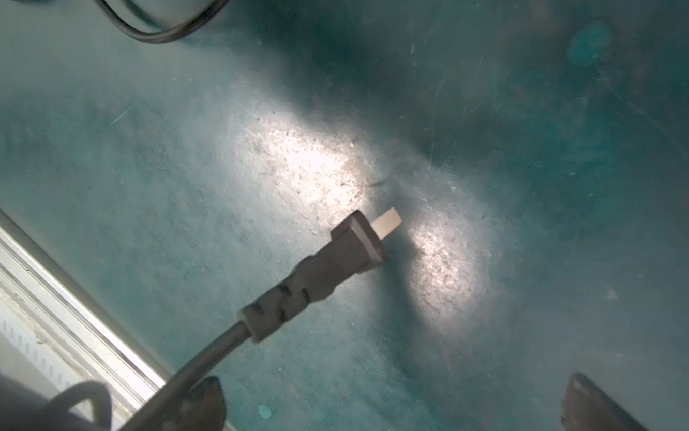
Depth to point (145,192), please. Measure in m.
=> ~0.25 meters
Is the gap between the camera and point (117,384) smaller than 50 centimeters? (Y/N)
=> Y
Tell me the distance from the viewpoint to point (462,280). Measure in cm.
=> ~17 centimeters
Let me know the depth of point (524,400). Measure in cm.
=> ~17 centimeters
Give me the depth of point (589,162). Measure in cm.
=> ~13 centimeters
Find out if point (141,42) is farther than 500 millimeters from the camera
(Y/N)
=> N
